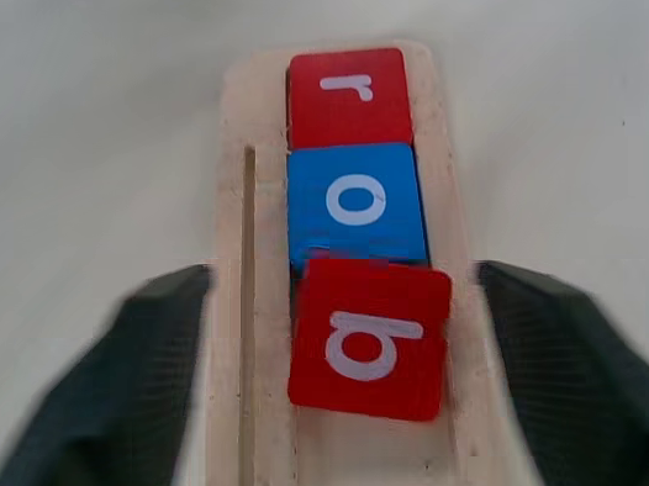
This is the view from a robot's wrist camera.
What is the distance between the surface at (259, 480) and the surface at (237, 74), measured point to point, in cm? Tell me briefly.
From the surface at (259, 480) to the surface at (237, 74) it is 11.8 centimetres.

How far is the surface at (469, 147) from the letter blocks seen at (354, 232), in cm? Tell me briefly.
Straight-line distance, the surface at (469, 147) to the letter blocks seen at (354, 232): 4.7 centimetres.

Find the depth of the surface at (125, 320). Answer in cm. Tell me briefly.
Seen from the camera, the surface at (125, 320) lies at a depth of 7.4 centimetres.

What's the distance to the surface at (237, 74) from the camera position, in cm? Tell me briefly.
Looking through the camera, the surface at (237, 74) is about 15.5 centimetres away.

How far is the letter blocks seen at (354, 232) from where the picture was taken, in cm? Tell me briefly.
Looking through the camera, the letter blocks seen at (354, 232) is about 11.7 centimetres away.

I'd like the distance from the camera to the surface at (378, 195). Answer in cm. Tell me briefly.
The surface at (378, 195) appears at a camera distance of 12.1 centimetres.

